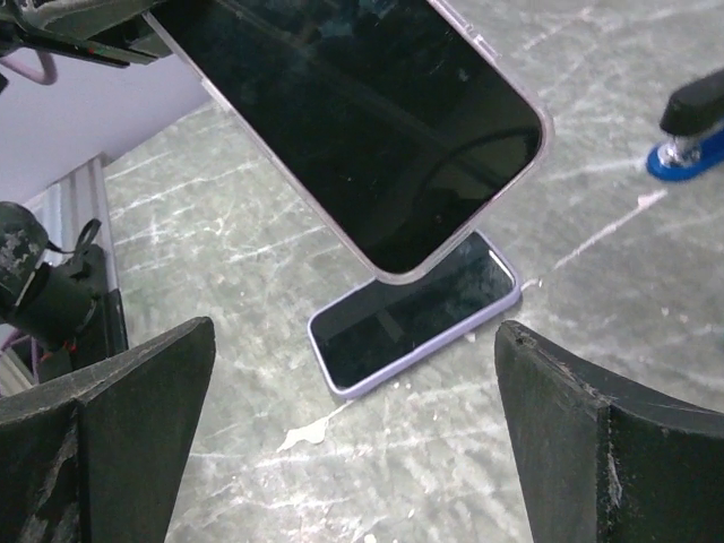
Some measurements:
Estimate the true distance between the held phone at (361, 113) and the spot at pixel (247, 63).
It comes to 0.046 meters.
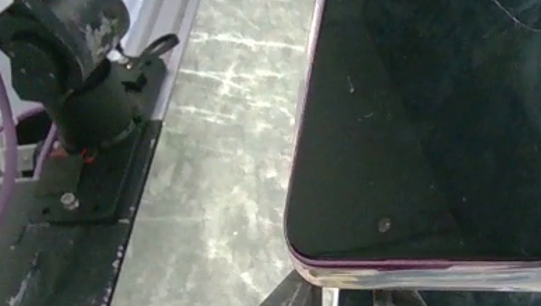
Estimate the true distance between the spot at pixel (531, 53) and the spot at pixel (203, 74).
It comes to 0.517 meters.
